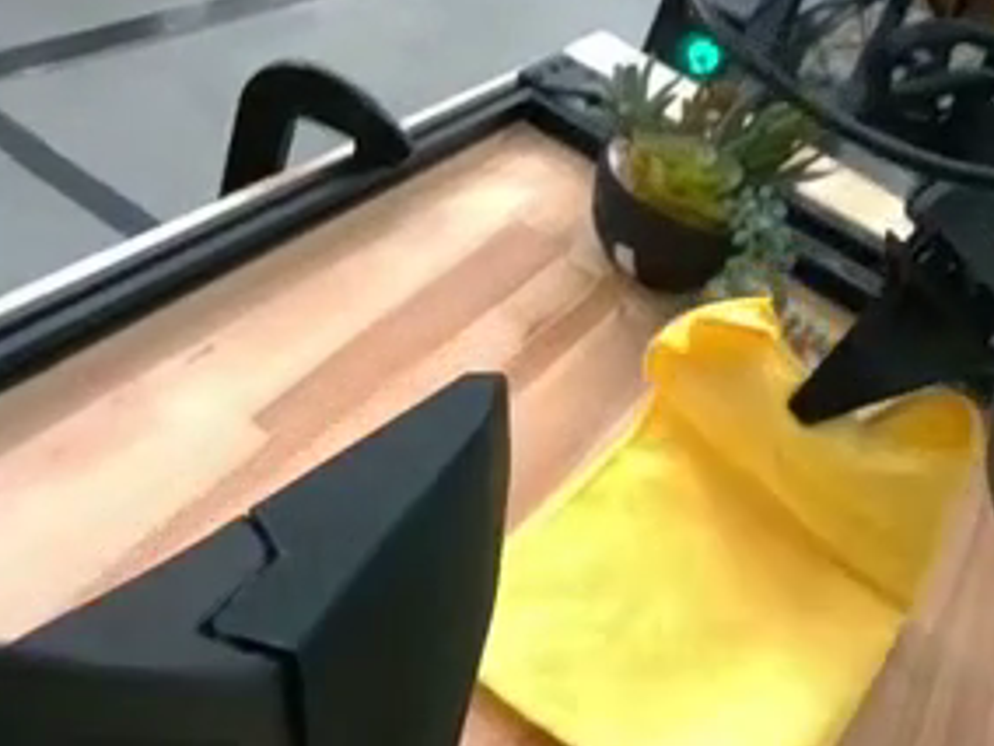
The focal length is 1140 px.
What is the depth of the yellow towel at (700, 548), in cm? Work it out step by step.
Physical size: about 15.1 cm
Endpoints: (578, 474), (883, 660)
Size in the image = sqrt((883 - 578)^2 + (660 - 474)^2) = 357 px
Distance from the camera = focal length * physical size / size in the image = 1140 * 15.1 / 357 = 48.2 cm
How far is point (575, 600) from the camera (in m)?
0.444
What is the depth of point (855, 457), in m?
0.465
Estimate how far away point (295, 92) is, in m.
0.608
